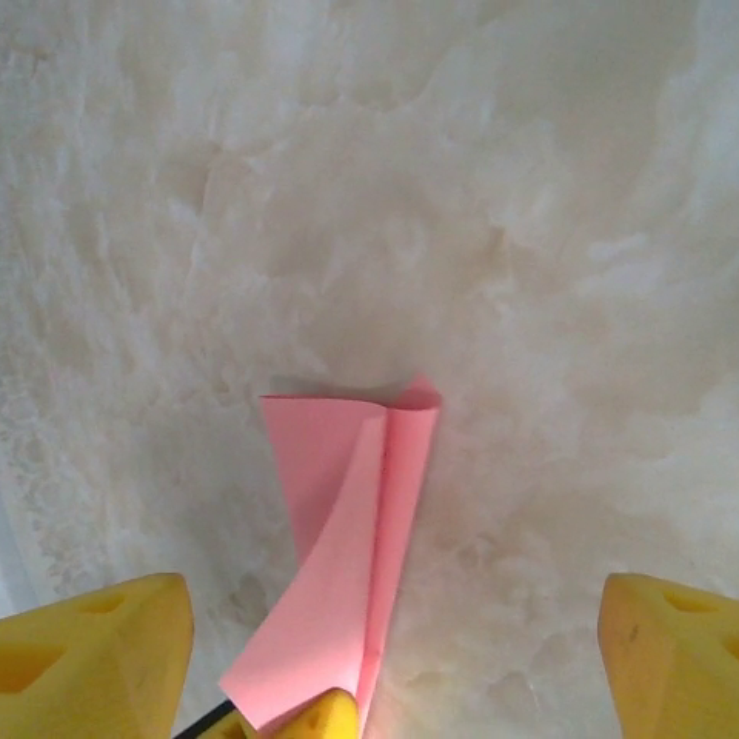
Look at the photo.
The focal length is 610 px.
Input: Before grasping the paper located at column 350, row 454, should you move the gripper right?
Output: No
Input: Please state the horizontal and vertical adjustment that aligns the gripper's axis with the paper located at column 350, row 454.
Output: It's 15 mm to the left and 41 mm down in the gripper's frame.
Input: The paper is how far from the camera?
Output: I'd say 205 mm.
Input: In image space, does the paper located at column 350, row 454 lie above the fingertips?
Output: Yes.
